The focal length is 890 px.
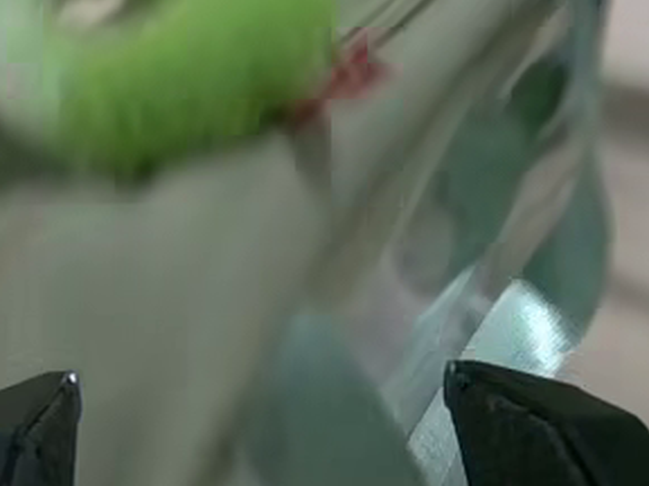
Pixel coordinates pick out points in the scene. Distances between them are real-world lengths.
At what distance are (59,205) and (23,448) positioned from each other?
65 millimetres

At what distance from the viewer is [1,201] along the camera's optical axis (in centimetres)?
13.5

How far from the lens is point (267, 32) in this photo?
0.14 metres

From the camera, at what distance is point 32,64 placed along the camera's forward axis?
0.13 meters

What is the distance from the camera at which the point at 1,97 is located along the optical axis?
0.14 metres

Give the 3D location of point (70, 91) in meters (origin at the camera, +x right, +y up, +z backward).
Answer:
(-0.036, 0.022, -0.127)

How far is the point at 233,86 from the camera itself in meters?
0.13

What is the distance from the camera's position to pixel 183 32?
0.13 m

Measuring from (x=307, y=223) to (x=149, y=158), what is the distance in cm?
2.5

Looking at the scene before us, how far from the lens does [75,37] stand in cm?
13.5

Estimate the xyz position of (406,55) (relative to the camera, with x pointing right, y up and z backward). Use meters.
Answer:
(0.013, 0.032, -0.160)

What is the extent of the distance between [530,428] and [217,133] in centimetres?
6.6

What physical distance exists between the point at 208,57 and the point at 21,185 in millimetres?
35

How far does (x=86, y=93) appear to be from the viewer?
0.13 meters
